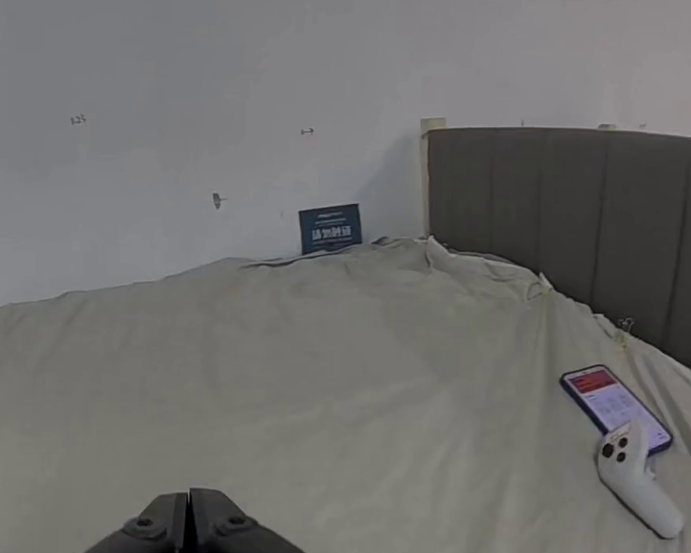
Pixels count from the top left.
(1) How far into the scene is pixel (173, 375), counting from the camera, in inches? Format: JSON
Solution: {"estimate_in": 23.2}
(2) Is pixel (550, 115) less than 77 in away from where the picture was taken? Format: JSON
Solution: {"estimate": true}
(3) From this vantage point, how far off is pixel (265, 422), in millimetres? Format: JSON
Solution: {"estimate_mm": 488}
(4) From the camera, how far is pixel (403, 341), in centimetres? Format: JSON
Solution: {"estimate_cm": 65.8}
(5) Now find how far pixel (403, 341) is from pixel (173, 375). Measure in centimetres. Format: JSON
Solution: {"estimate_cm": 33.9}
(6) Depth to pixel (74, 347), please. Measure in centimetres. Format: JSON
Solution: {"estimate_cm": 67.4}
